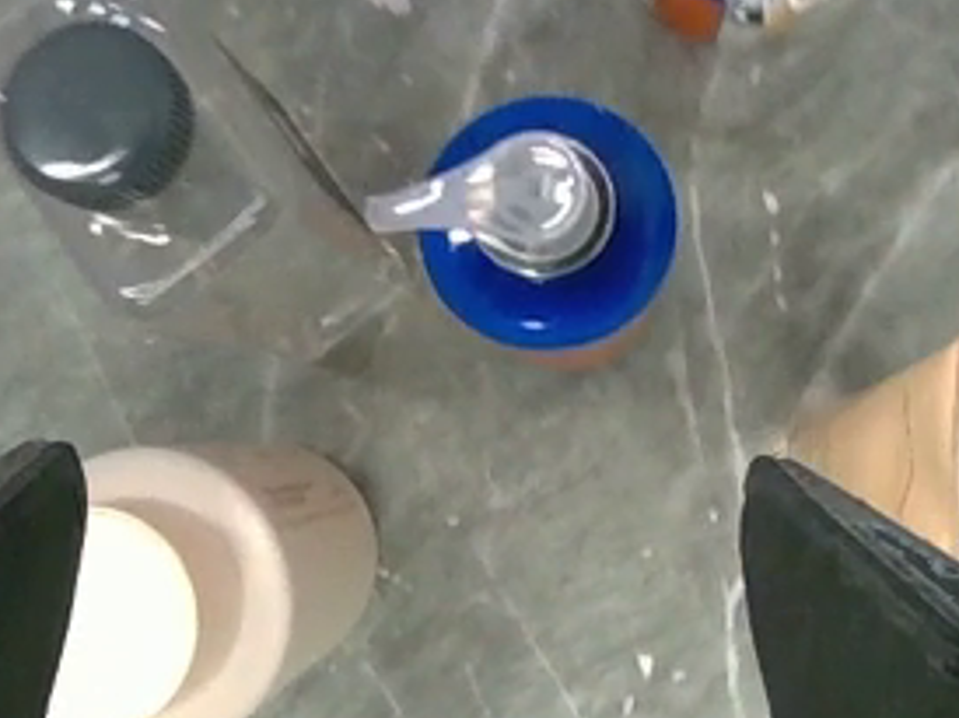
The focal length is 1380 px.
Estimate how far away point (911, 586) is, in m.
0.101
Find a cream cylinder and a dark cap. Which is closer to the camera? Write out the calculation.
Cream cylinder: at (239, 530), depth ≈ 30.7 cm
Dark cap: at (99, 117), depth ≈ 25.8 cm
Compare the depths: 25.8 < 30.7
Answer: dark cap
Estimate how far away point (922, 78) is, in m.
0.415
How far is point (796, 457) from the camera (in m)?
0.399
